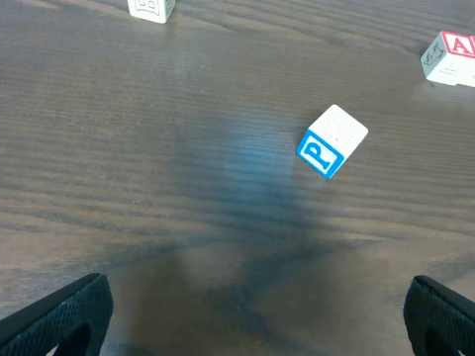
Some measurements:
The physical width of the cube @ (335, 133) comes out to 1.1in.
